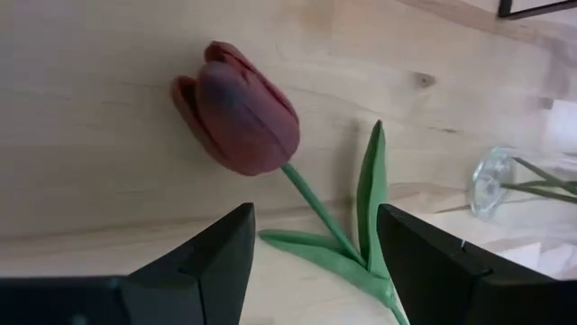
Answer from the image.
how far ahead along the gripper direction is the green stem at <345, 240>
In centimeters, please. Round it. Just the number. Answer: 7
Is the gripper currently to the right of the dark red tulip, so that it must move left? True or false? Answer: True
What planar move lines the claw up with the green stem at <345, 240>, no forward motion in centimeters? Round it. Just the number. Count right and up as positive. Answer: (+3, -6)
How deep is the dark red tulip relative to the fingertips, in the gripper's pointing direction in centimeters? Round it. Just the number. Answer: 1
